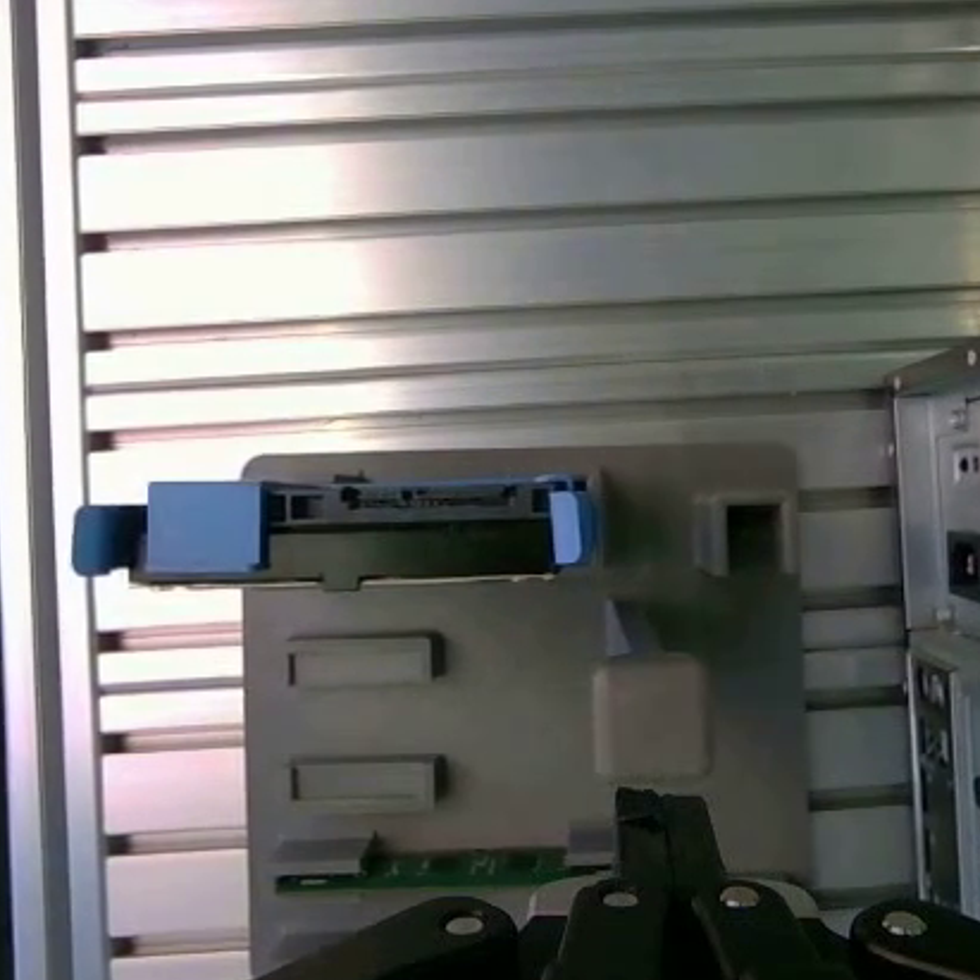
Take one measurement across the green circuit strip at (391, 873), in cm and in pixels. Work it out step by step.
Physical span ≈ 10.6 cm
Edges: (277, 878), (567, 866)
Span in pixels = √((567 − 277)² + (878 − 866)²) = 290 px
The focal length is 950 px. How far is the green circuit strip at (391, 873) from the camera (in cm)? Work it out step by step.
Depth = focal length × physical span ÷ span in pixels = 950 × 10.6 ÷ 290 = 34.7 cm
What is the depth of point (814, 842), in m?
0.37
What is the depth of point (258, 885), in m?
0.36
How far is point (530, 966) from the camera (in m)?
0.10
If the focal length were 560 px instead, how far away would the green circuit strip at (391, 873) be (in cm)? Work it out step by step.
Depth = focal length × physical span ÷ span in pixels = 560 × 10.6 ÷ 290 = 20.5 cm
